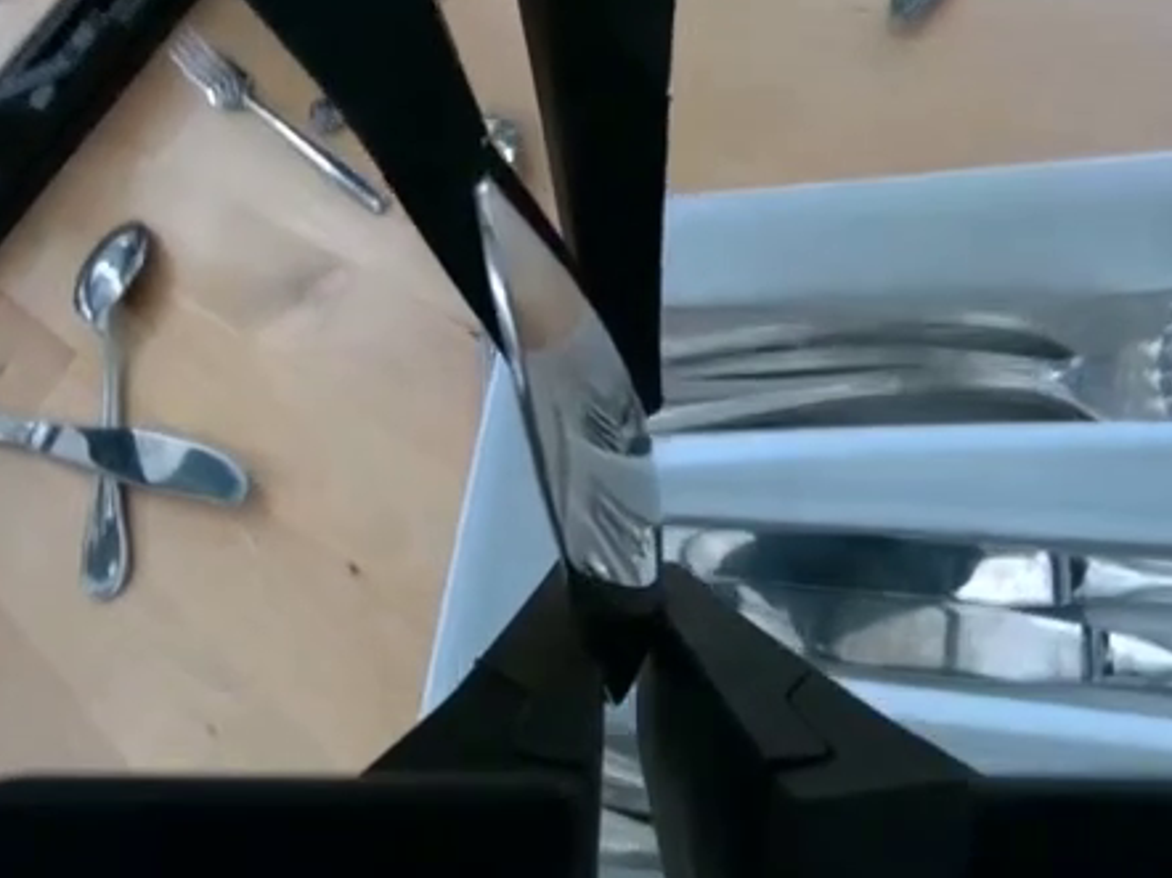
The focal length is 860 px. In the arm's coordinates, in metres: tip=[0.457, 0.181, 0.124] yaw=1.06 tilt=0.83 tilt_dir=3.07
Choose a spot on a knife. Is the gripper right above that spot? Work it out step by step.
Knife: pixel (558, 370)
Where the gripper would land: (626, 593)
Gap right in the picture ≈ 0.004 m
Gap up in the picture ≈ 0.016 m
Picture right, in the arm's axes = (cos(yaw), sin(yaw)) = (cos(1.06), sin(1.06)) = (0.489, 0.872)
Picture up, in the arm's axes = (-sin(yaw), cos(yaw)) = (-0.872, 0.489)
Move = gap right * picture right + gap up * picture up = 0.004 * (0.489, 0.872) + 0.016 * (-0.872, 0.489) = (-0.012, 0.011) m
Goal = tip + move = (0.457, 0.181) + (-0.012, 0.011) = (0.445, 0.192) m
Length of the move = sqrt((-0.012)^2 + 0.011^2) = 0.016 m
Lined up (within 0.02 m)? 0.016 < 0.02, so yes
